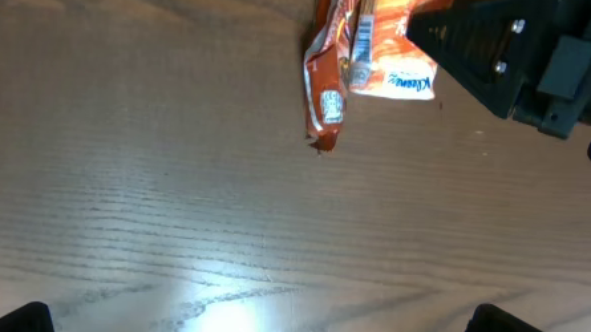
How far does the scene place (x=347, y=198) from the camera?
31.8 centimetres

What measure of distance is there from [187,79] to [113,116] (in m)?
0.054

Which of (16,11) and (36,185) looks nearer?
(16,11)

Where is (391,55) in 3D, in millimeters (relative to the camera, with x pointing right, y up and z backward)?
(57, 67, -270)

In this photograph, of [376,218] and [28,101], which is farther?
[376,218]

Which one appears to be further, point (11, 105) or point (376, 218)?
point (376, 218)

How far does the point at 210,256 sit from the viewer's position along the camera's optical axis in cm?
30.5

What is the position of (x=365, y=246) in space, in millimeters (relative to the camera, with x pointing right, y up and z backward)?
(52, -61, -330)

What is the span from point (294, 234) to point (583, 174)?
23.6cm

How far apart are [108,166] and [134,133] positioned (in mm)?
29

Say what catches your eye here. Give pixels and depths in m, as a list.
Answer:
- wrapper [339, 33]: 0.258 m
- packet [399, 43]: 0.269 m

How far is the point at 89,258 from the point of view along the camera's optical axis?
0.286 m

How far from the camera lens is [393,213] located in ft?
1.078

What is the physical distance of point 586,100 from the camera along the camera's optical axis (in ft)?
0.699

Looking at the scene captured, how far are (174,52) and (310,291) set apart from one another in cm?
19.8

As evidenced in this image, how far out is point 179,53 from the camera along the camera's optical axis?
27.2cm

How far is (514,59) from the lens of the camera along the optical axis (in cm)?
22.7

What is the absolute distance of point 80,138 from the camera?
26.9 centimetres
